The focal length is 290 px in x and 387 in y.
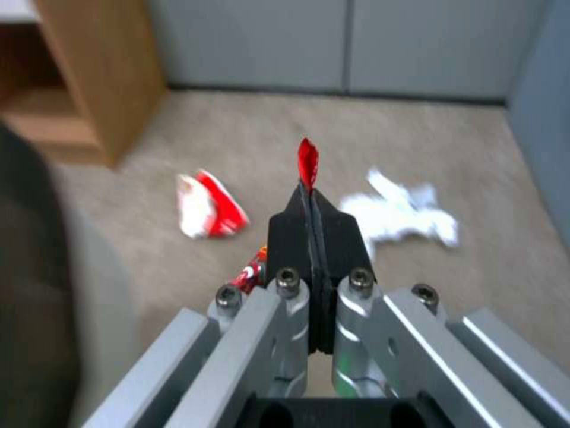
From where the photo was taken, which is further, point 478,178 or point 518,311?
point 478,178

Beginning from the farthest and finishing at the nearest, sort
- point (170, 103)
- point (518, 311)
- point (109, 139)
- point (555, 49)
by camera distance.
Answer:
point (170, 103), point (109, 139), point (555, 49), point (518, 311)

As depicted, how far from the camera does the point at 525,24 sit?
64.3cm

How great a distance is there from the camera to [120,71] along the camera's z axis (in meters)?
0.715

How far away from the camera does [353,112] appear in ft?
2.573

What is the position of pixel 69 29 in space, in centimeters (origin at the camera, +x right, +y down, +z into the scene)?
(-43.2, -27.8, 57.1)

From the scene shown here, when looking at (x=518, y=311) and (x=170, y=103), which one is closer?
(x=518, y=311)

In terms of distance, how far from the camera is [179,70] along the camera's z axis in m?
0.887

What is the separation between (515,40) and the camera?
0.662 m

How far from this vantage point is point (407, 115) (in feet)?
2.490

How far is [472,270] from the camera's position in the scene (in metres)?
0.484

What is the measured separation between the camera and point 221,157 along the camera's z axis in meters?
0.712

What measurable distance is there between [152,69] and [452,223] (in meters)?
0.826

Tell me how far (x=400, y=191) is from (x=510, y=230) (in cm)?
19.9

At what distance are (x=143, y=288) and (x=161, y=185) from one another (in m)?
0.218

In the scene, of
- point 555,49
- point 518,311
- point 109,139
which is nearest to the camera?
point 518,311

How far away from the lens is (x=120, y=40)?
705 millimetres

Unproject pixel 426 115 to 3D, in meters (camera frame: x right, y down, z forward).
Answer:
(0.369, -0.196, 0.753)

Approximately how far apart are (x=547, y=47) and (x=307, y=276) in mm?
766

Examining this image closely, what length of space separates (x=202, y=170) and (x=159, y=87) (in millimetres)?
334

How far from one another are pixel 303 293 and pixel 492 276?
1.683ft

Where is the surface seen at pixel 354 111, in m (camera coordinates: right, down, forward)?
(0.187, -0.211, 0.788)
